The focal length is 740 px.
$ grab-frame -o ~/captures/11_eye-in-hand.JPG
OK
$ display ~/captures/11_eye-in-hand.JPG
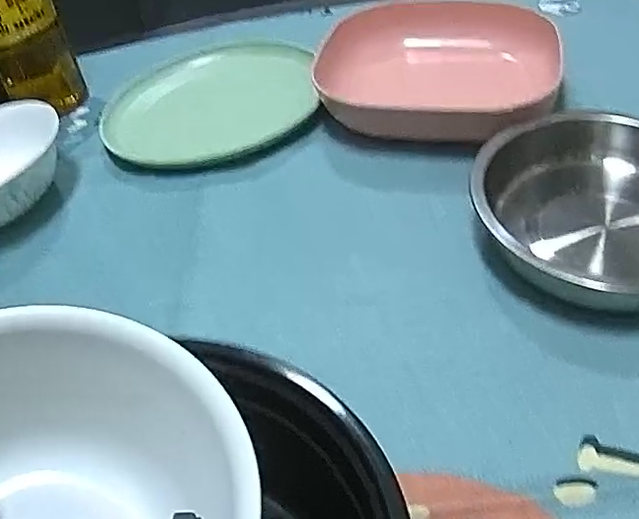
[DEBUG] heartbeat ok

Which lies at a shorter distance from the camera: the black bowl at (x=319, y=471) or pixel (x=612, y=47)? the black bowl at (x=319, y=471)
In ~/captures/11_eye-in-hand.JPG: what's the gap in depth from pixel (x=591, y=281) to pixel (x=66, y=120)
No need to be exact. around 211 mm
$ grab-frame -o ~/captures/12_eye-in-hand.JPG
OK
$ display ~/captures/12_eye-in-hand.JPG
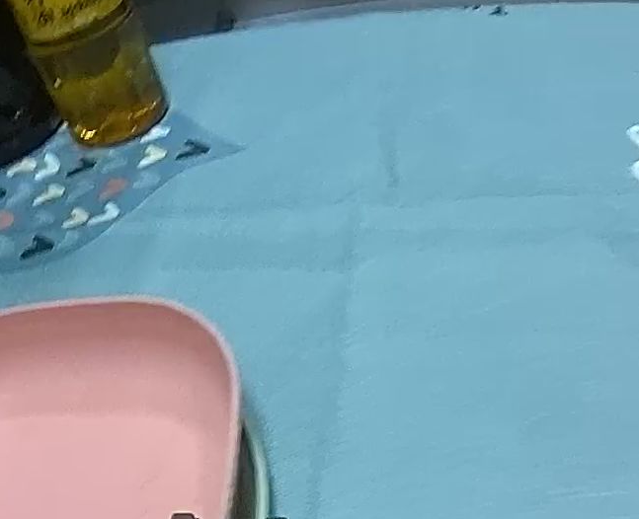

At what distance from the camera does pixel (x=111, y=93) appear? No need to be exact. around 338 mm
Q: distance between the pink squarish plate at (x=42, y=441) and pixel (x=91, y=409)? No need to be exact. around 18 mm
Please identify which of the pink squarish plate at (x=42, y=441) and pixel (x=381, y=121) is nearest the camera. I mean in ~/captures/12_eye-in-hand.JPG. the pink squarish plate at (x=42, y=441)
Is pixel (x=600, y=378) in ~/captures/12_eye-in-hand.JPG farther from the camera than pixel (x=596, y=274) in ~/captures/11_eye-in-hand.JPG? no
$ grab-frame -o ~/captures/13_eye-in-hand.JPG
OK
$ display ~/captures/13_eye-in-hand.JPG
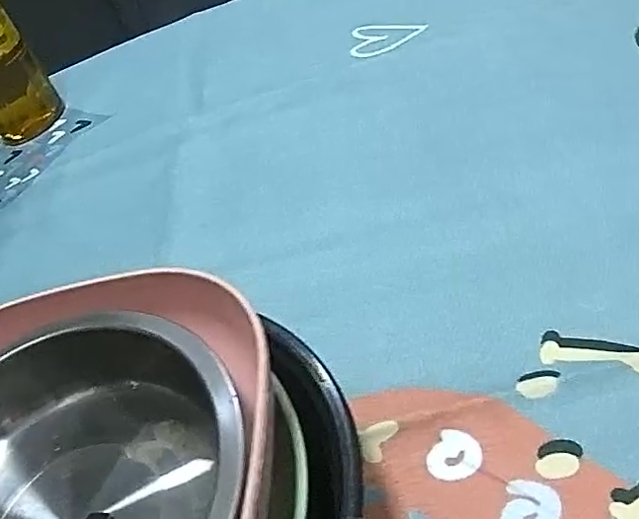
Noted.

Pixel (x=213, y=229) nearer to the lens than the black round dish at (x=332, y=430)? no
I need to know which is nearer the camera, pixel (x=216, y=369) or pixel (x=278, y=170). pixel (x=216, y=369)
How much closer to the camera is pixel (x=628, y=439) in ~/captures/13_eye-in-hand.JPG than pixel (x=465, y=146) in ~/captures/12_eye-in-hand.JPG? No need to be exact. 88 mm
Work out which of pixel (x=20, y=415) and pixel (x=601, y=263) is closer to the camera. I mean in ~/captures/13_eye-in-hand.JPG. pixel (x=20, y=415)
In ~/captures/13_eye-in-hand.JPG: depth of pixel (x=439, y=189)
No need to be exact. around 321 mm
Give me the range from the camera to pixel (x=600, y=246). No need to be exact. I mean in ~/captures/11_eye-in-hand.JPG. around 304 mm
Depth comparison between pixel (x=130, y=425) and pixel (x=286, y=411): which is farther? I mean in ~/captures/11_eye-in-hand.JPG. pixel (x=286, y=411)
